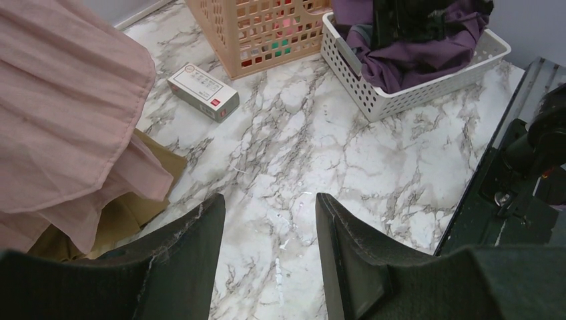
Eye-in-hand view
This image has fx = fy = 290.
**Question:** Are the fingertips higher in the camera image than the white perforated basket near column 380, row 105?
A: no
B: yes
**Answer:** A

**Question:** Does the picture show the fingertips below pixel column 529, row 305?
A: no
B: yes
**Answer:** A

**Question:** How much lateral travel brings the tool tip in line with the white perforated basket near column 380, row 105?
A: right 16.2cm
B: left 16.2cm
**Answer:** A

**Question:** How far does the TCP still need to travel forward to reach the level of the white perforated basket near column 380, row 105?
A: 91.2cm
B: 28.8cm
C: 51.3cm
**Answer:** B

